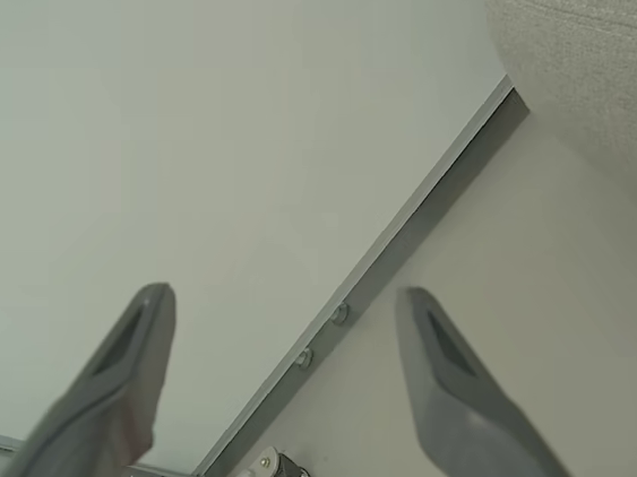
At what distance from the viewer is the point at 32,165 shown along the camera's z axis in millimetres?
592

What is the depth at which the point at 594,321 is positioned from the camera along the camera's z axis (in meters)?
0.556

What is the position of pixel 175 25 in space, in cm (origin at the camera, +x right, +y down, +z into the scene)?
(-14.5, -21.7, 56.0)

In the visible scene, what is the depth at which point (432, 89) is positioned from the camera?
0.669 m

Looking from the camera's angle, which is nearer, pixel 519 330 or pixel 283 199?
pixel 519 330

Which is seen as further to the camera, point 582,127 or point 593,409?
point 593,409

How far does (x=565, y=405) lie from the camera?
545 mm

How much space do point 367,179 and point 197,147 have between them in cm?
21.6

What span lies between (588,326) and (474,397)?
53.6 cm

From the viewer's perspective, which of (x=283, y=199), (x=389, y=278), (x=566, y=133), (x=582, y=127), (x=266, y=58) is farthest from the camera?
(x=389, y=278)

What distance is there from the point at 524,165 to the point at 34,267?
61.8cm

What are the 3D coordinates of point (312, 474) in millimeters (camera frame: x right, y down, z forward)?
(-8, 346, 804)

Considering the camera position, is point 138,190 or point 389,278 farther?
point 389,278

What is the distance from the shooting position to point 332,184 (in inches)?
27.65

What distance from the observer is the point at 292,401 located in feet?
3.014

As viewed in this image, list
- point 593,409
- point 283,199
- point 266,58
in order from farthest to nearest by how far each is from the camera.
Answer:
point 283,199 > point 266,58 > point 593,409

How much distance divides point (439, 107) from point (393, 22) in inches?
4.79

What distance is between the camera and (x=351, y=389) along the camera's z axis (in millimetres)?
808

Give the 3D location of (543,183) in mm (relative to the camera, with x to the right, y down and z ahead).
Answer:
(262, -63, 676)

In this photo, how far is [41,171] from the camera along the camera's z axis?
59.9 centimetres

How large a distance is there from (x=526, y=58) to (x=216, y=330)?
57.0 cm

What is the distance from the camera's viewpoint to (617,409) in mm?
505

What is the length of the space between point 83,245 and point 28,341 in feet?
0.569
